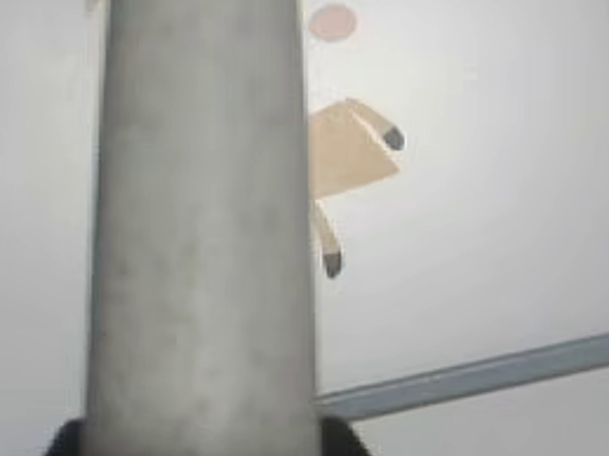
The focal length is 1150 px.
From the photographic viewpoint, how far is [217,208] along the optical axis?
0.088 metres

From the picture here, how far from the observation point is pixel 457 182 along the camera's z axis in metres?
0.322

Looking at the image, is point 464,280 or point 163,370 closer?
point 163,370

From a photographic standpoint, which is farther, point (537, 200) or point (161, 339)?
point (537, 200)

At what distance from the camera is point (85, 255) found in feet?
1.027

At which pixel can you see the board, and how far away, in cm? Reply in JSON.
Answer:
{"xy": [450, 102], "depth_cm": 32.3}

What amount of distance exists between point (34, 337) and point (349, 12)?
0.125m

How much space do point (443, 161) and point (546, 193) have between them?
30mm

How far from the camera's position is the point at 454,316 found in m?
0.319

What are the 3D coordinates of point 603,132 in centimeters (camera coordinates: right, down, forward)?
(8.2, -2.6, 32.6)

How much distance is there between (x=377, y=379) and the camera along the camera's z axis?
316mm

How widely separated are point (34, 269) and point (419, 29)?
125 millimetres

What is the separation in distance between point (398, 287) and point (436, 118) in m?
0.048

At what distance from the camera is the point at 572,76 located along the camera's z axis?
12.87 inches

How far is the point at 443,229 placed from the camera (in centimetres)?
32.0

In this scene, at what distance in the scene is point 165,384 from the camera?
3.33 inches

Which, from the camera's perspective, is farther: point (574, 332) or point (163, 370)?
point (574, 332)

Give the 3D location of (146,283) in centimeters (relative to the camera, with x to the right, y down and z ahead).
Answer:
(-1.2, 0.4, 8.6)
